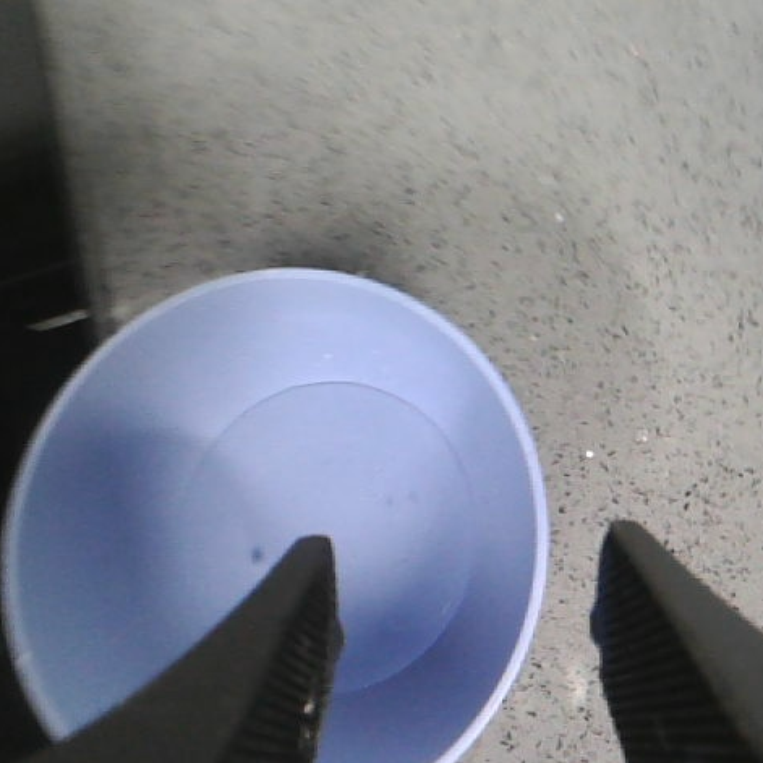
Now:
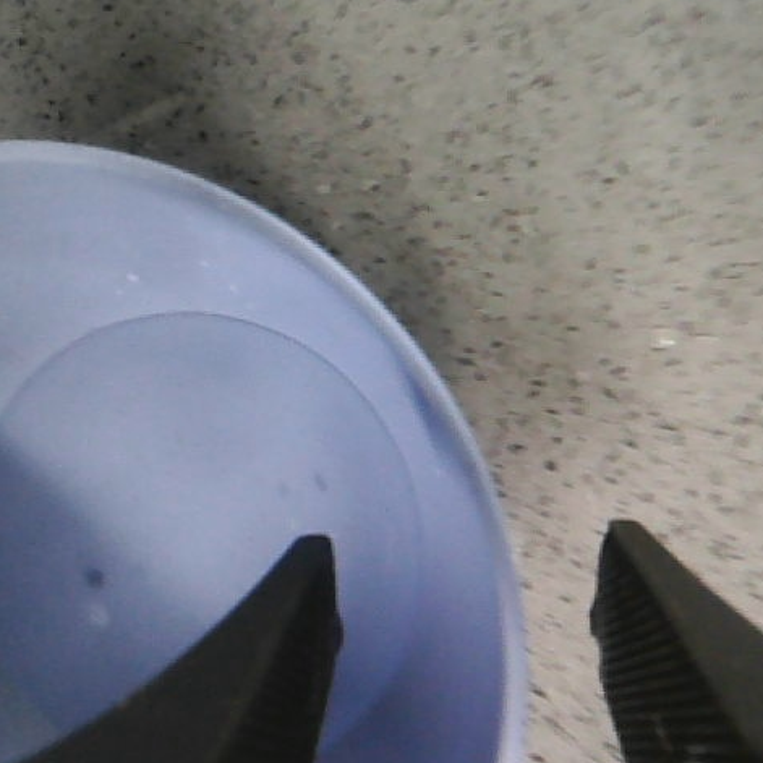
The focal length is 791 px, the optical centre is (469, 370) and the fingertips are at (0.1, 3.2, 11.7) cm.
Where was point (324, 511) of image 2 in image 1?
[413, 517]
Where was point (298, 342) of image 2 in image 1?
[416, 408]
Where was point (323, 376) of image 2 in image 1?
[428, 431]
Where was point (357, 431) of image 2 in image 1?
[444, 468]
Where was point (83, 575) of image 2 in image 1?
[250, 550]
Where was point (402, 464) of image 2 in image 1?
[470, 492]
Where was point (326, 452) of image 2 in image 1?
[420, 480]
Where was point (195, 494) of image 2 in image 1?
[334, 497]
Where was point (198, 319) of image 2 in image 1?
[358, 387]
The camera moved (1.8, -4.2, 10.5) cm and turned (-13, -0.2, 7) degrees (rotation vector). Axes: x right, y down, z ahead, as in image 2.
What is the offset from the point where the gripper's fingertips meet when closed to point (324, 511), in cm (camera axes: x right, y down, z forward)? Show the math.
In image 1: (413, 517)
Lens distortion: small
With the camera's turn undone = (413, 517) rotated by (13, 0.2, -7) degrees = (424, 342)
Shift in y = 342 - 511 = -169 px
Pixels from centre = 342 - 370 = -28 px
Depth = (focal length * move down - pixels from centre * move ahead) / shift = (791 * (-4.2) - (-28) * 10.5) / (-169) = (-3322.2 - (-294)) / (-169) = -3028.2 / (-169) = 17.9 cm
Right of the camera = (x - centre x) * depth / focal length = (324 - 469) * 17.9 / 791 = -3.3 cm
Down from the camera = (y - centre y) * depth / focal length = (511 - 370) * 17.9 / 791 = 3.2 cm
From the fingertips = (right, down, depth) - fingertips = (-3.3, 3.2, 17.9) - (0.1, 3.2, 11.7) = (-3.4, 0.0, 6.2) cm
Between the fingers? no
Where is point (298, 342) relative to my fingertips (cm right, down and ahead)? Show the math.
In image 1: (416, 408)
Lens distortion: small
With the camera's turn undone = (416, 408) rotated by (13, 0.2, -7) degrees = (412, 234)
Shift in x = 412 - 298 = 114 px
Pixels from centre = 412 - 469 = -57 px
Depth = (focal length * move right - pixels from centre * move ahead) / shift = (791 * 1.8 - (-57) * 10.5) / 114 = (1423.8 - (-598.5)) / 114 = 2022.3 / 114 = 17.7 cm
Right of the camera = (x - centre x) * depth / focal length = (298 - 469) * 17.7 / 791 = -3.8 cm
Down from the camera = (y - centre y) * depth / focal length = (342 - 370) * 17.7 / 791 = -0.6 cm
From the fingertips = (right, down, depth) - fingertips = (-3.8, -0.6, 17.7) - (0.1, 3.2, 11.7) = (-3.9, -3.8, 6.0) cm
Between the fingers? no
